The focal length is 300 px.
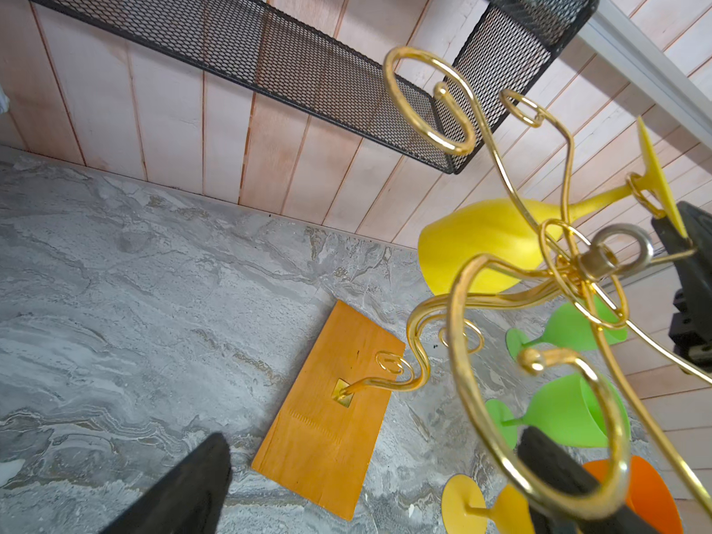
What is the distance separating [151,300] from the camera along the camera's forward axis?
35.0 centimetres

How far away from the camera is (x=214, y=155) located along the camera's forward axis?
41.0 cm

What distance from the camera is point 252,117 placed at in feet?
1.222

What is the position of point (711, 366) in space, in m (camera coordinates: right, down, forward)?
(0.212, 0.055, 0.164)

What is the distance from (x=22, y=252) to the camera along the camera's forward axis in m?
0.325

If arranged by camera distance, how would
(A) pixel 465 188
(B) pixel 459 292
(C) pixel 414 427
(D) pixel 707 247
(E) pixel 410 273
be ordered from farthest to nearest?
(E) pixel 410 273 > (A) pixel 465 188 > (C) pixel 414 427 > (D) pixel 707 247 > (B) pixel 459 292

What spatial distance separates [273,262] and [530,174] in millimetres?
418

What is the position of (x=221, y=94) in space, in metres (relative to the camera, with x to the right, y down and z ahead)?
(-0.149, -0.181, 0.350)

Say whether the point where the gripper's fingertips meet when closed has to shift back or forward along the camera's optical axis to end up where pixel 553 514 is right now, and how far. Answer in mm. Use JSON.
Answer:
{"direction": "back", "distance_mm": 37}

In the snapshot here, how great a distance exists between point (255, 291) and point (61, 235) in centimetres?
20.6

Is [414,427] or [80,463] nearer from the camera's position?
[80,463]

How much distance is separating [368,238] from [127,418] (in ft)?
1.271

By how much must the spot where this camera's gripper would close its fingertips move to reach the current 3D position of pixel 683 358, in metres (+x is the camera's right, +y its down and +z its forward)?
(0.205, 0.003, 0.084)

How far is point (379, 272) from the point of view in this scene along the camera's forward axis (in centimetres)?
50.0

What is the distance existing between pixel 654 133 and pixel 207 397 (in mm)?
675

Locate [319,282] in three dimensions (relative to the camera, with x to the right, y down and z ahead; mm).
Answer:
(-52, 22, 446)

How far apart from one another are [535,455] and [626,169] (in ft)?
1.916

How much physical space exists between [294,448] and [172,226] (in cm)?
29.4

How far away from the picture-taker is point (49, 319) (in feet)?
1.009

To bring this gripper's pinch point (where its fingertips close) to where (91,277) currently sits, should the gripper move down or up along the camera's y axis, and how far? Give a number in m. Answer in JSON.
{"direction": "up", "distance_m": 0.042}

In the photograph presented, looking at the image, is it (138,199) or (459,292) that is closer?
(459,292)

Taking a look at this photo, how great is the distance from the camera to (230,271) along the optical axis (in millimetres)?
401

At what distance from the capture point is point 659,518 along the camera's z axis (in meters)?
0.302

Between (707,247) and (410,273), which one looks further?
(410,273)

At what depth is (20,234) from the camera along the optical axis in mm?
332

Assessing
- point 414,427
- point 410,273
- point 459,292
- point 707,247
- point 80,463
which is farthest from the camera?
point 410,273

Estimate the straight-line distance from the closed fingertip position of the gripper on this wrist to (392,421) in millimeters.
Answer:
331
